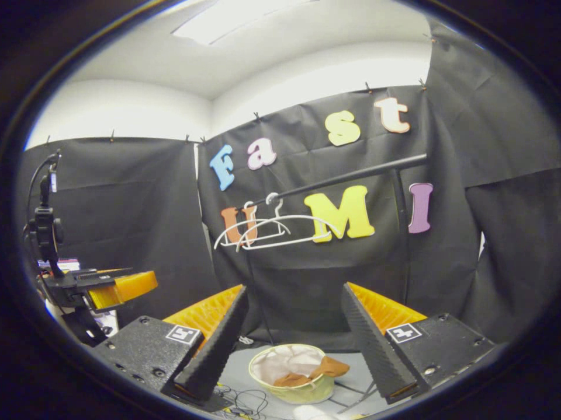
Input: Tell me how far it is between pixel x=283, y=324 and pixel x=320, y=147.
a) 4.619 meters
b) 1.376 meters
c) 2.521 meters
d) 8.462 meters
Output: b
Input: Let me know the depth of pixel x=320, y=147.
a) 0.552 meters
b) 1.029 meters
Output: b
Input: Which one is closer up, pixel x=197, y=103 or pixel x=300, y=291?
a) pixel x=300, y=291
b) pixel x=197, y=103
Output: a
